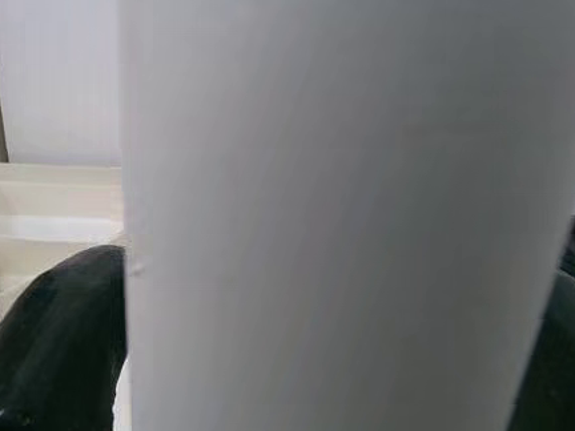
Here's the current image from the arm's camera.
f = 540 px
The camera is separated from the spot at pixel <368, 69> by two inches.
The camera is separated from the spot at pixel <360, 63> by two inches.
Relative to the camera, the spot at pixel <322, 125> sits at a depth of two inches.
